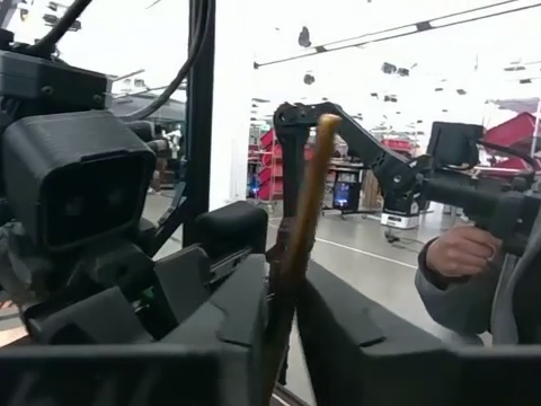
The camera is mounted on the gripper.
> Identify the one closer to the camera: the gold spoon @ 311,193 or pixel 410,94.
Looks like the gold spoon @ 311,193.
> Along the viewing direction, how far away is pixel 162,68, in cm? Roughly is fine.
442 centimeters, roughly.
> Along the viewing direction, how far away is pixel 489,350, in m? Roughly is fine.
I'd estimate 0.04 meters.
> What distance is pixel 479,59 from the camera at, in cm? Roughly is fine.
420 centimeters.
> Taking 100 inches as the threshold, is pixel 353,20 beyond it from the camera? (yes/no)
Yes.
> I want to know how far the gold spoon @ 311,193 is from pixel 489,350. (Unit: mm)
55 millimeters or so.
